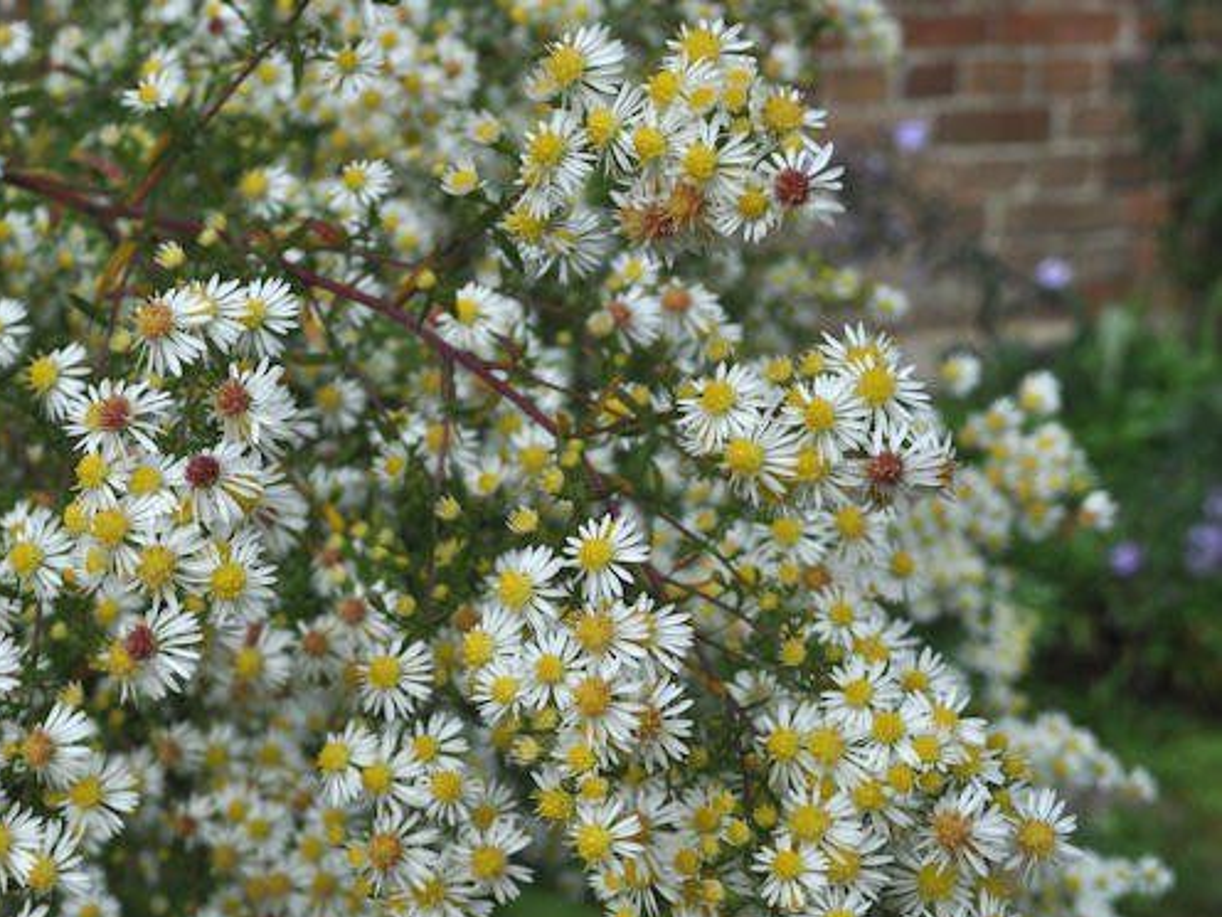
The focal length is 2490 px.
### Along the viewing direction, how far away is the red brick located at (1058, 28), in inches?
163.3 in

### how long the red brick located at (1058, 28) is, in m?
0.205 m

